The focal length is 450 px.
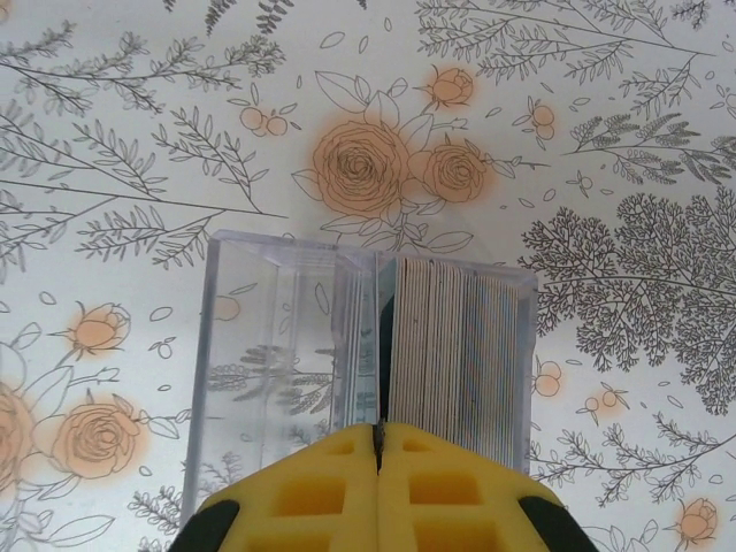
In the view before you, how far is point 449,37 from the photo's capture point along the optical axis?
0.660 feet

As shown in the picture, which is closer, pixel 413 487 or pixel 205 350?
pixel 413 487

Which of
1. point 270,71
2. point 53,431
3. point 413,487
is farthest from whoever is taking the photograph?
point 270,71

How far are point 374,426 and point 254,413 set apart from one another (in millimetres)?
97

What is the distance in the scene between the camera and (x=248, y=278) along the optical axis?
0.573 feet

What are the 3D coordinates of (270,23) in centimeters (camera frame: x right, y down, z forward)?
(-4.2, -10.6, 18.8)

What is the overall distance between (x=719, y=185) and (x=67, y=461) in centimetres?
30.5

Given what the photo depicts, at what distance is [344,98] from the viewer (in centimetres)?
19.0

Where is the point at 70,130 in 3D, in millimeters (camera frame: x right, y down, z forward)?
(-115, -55, 169)

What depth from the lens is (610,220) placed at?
0.673ft

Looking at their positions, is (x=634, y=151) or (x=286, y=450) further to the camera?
(x=634, y=151)

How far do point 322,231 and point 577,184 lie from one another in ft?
0.390

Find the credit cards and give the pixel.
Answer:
[460,334]

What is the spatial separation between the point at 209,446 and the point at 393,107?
155 millimetres

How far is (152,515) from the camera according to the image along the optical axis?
0.159 m

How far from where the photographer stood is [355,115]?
0.190m

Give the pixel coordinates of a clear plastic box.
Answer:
(277, 346)

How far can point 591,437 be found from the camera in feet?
0.629

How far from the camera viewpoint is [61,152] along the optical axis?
0.551 ft
